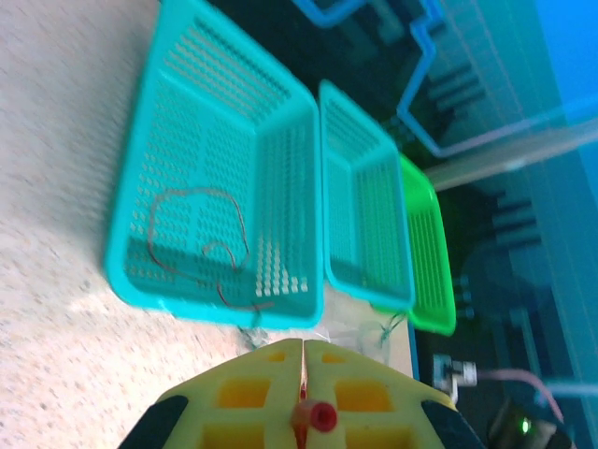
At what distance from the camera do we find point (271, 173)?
0.547 meters

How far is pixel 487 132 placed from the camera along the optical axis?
799 millimetres

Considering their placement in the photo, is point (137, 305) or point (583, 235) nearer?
point (137, 305)

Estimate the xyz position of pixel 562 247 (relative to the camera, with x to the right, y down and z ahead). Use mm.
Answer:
(543, 48, 743)

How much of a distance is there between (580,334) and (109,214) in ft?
2.704

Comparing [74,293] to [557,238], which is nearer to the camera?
[74,293]

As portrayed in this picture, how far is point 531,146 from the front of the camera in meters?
0.818

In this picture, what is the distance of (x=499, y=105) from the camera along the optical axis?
2.362 feet

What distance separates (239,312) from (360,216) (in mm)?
454

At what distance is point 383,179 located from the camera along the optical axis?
75.3 cm

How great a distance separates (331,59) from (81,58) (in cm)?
37.4

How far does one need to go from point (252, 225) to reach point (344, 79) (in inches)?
12.85

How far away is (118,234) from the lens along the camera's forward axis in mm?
275

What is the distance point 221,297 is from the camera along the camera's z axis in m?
0.454

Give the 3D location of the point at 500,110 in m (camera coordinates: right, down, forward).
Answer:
(0.410, -0.230, 0.735)

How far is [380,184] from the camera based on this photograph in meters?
0.753

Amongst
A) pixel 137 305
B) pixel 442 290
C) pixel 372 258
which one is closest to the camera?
pixel 137 305
